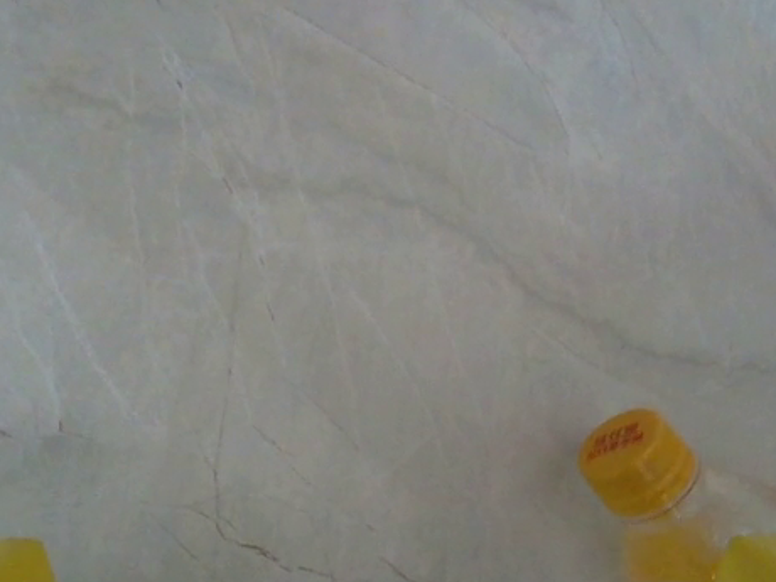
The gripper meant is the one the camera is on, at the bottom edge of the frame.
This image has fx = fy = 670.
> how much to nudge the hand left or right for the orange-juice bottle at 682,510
3.5 inches right.
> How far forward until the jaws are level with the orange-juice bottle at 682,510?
3.3 inches.
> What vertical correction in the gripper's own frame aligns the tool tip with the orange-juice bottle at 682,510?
2.5 inches down.
